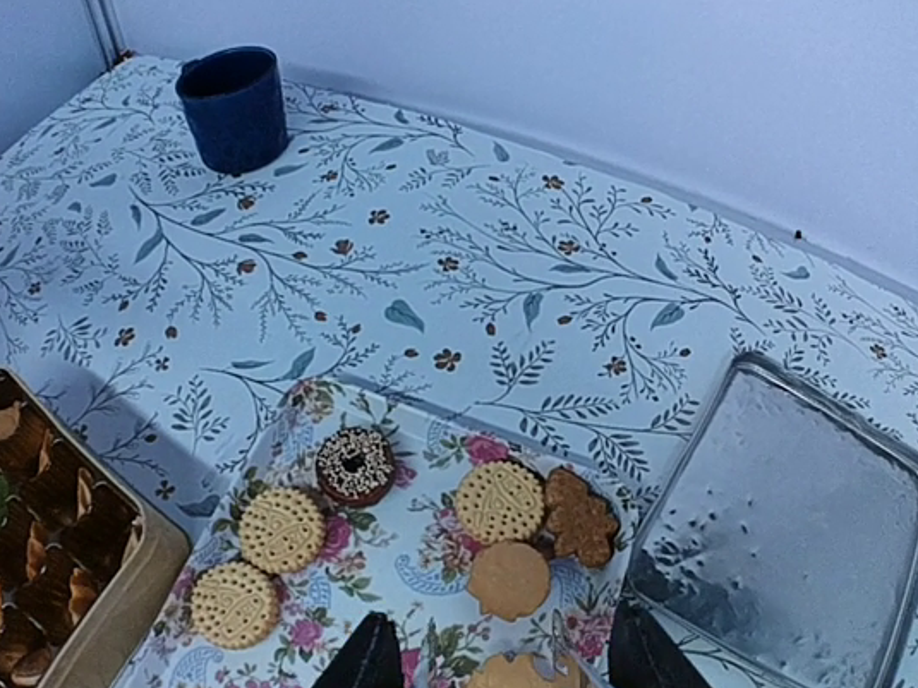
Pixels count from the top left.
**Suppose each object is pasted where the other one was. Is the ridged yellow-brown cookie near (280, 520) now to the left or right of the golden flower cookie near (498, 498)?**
Right

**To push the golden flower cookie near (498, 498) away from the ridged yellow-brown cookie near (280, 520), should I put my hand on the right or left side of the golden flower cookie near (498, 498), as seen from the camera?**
Left

